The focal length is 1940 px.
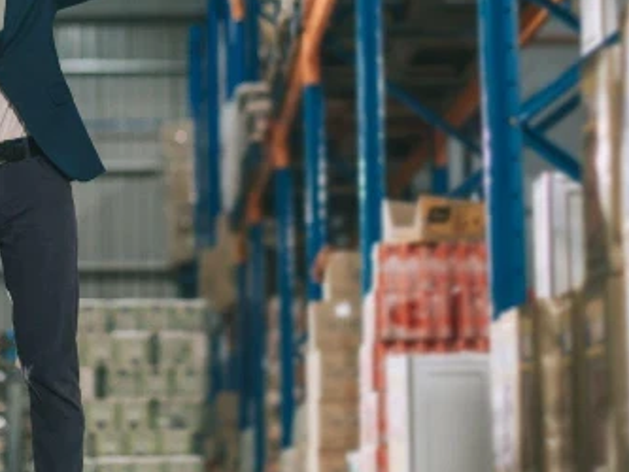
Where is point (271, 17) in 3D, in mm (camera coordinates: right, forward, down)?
(-271, 12150, -1369)

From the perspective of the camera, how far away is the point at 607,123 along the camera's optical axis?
3.48 m

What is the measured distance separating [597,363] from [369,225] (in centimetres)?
475

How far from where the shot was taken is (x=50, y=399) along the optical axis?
4.80 metres

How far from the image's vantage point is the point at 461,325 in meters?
7.35

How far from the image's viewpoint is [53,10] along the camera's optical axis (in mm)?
5062

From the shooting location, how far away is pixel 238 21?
51.9 feet

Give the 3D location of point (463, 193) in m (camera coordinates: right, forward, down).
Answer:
(1.24, 16.35, -0.36)

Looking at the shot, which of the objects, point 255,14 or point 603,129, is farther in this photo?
point 255,14

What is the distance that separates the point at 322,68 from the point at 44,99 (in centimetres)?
649

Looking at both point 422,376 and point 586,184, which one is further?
point 422,376

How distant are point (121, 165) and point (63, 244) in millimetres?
21186

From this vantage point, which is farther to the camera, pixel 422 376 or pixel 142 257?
pixel 142 257

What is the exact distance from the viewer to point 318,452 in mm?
9201

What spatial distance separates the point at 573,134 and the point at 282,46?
9.10 meters

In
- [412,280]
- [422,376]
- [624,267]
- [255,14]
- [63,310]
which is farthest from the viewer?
[255,14]

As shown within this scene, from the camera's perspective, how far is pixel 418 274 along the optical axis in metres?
7.38

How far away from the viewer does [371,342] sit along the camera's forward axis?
7.52 meters

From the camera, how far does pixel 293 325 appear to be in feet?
43.6

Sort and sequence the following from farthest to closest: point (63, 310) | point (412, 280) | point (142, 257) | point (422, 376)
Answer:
1. point (142, 257)
2. point (412, 280)
3. point (422, 376)
4. point (63, 310)

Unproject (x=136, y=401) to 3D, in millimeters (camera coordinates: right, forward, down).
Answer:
(-1408, 15440, 1309)

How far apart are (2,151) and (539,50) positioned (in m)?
17.6

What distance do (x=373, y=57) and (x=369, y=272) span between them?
944 millimetres
